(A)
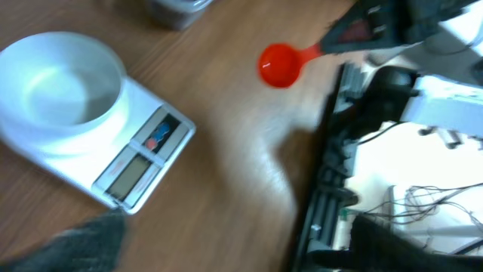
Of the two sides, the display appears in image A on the left.
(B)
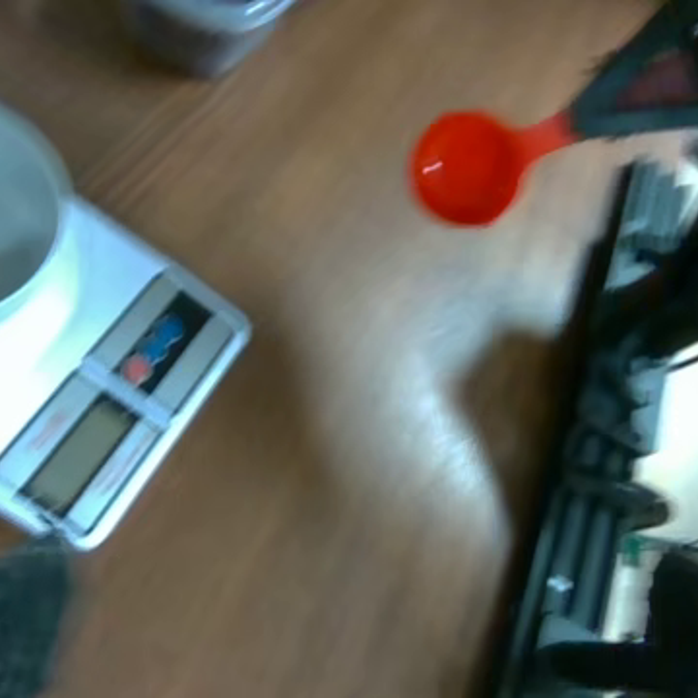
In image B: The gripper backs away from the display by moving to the right.
